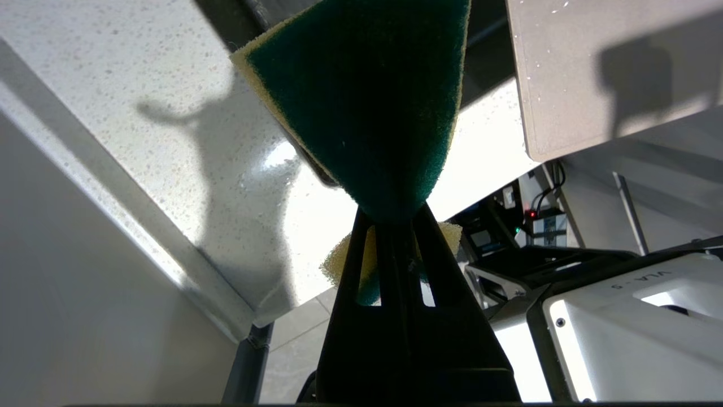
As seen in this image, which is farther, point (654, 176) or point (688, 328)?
point (654, 176)

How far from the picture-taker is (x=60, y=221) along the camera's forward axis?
0.308m

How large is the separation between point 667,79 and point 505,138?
0.175 m

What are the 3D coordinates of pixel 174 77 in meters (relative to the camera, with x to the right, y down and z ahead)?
(-0.170, -0.121, 0.337)

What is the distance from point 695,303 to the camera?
35.7cm

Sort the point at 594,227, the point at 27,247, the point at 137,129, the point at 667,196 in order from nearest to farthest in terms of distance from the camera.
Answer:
the point at 27,247 < the point at 137,129 < the point at 667,196 < the point at 594,227

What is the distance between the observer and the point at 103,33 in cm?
32.2

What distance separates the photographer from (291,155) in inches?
14.63

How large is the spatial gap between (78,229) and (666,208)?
0.979 meters

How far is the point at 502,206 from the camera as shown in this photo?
3.672 ft

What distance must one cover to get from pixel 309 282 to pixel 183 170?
18.0cm

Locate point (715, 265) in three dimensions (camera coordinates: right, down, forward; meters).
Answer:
(0.363, 0.058, 0.371)

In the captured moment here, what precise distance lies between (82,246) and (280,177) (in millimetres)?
180

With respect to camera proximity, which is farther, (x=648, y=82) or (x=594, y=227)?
(x=594, y=227)

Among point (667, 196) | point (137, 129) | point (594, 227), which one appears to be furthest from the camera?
point (594, 227)

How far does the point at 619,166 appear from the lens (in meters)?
0.829

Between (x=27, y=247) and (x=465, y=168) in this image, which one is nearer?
(x=27, y=247)

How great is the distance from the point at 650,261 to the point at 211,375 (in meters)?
0.507

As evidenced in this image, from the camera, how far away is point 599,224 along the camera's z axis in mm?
1078

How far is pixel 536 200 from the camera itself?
1074 millimetres

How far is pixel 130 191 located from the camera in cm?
35.4

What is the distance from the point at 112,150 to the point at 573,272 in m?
0.562

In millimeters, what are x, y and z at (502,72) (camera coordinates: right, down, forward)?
(143, -136, 366)
